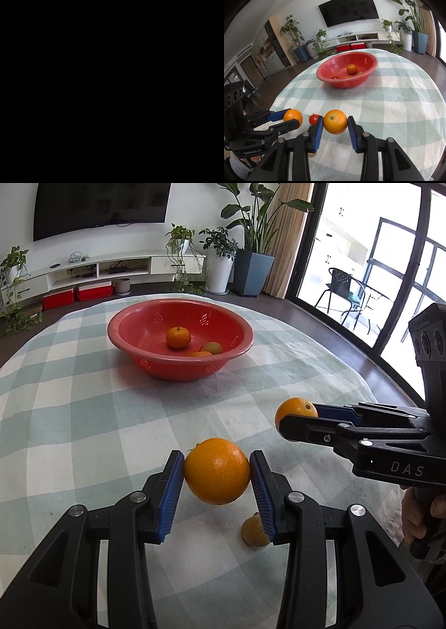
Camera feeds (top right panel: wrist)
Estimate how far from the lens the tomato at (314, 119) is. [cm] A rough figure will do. 18 cm
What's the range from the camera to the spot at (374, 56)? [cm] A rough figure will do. 35 cm
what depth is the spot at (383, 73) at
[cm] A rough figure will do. 24 cm
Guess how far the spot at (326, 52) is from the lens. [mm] 1968 mm
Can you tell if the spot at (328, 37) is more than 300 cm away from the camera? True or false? false
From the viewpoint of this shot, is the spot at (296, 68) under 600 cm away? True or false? true
